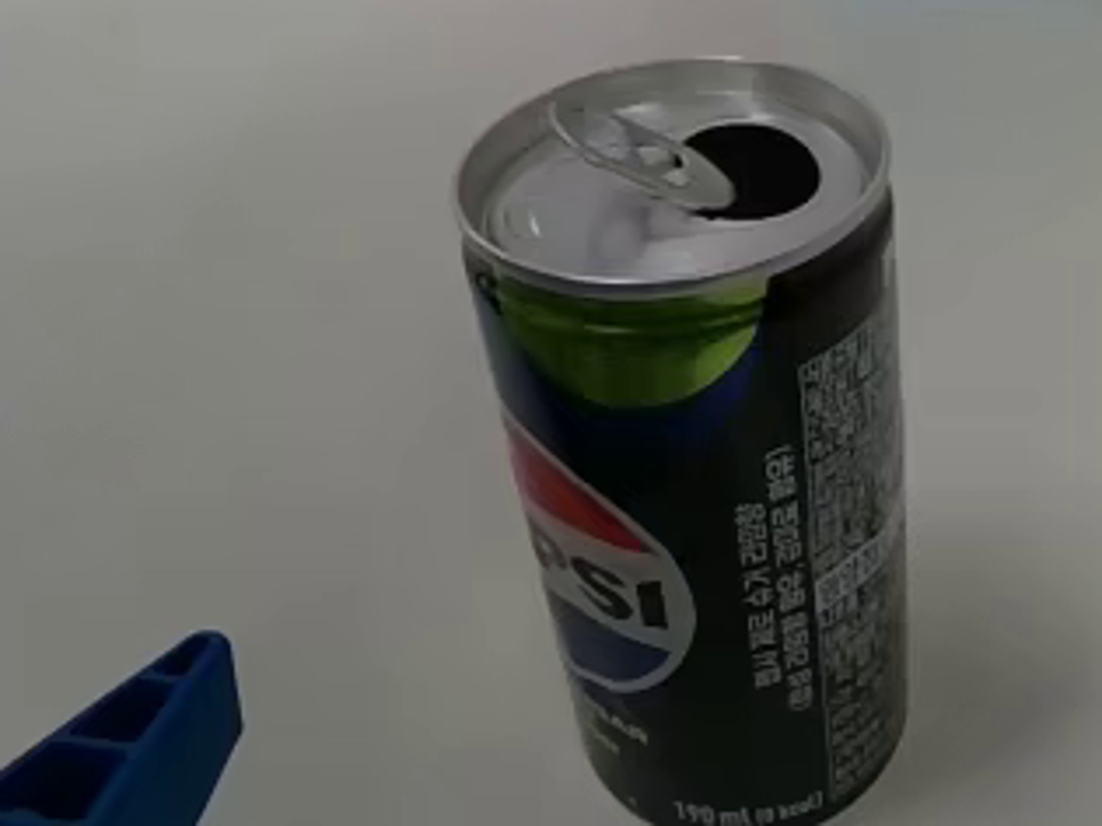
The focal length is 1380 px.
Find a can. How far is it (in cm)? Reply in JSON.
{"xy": [687, 453], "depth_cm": 15.5}
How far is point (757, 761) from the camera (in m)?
0.187
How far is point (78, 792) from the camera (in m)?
0.124
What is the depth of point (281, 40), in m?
0.456
